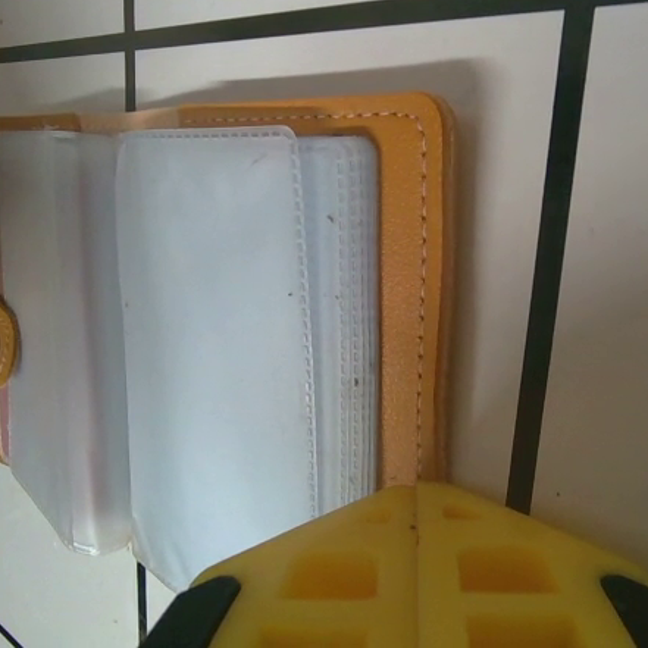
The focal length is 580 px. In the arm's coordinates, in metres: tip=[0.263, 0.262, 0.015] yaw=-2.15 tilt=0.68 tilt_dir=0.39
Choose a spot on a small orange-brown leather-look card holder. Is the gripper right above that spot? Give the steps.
Small orange-brown leather-look card holder: at (409, 237)
Where the gripper would land: (433, 504)
Offset right in the picture ≈ 0.003 m
Offset up in the picture ≈ 0.044 m
Picture right, in the arm's axes = (cos(yaw), sin(yaw)) = (cos(-2.15), sin(-2.15)) = (-0.547, -0.837)
Picture up, in the arm's axes = (-sin(yaw), cos(yaw)) = (0.837, -0.547)
Move = offset right × picture right + offset up × picture up = 0.003 × (-0.547, -0.837) + 0.044 × (0.837, -0.547) = (0.035, -0.027) m
Target = tip + move = (0.263, 0.262) + (0.035, -0.027) = (0.298, 0.235) m
Length of the move = √(0.035² + (-0.027)²) = 0.044 m
Lined up (within 0.02 m)? 0.044 ≥ 0.02, so no
